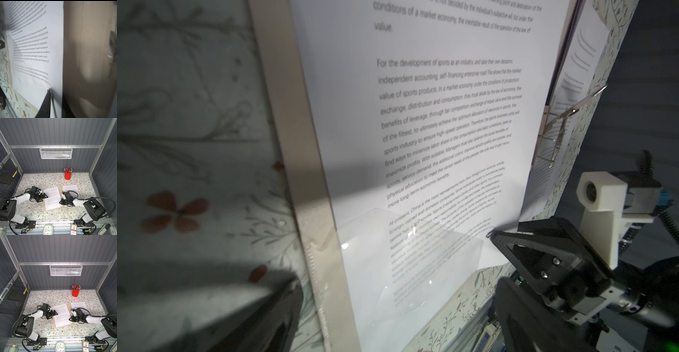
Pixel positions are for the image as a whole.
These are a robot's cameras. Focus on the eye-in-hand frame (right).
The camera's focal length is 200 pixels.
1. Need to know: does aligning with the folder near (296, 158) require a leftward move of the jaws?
Yes
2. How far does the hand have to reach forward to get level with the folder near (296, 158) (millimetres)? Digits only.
10
